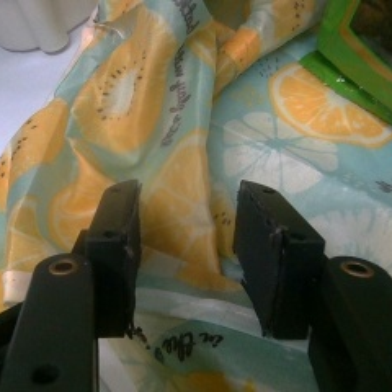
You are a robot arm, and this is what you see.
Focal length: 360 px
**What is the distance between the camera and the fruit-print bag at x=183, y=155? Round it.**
4 inches

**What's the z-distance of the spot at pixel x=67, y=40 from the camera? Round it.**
7 inches

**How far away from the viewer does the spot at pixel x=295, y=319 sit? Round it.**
3 inches

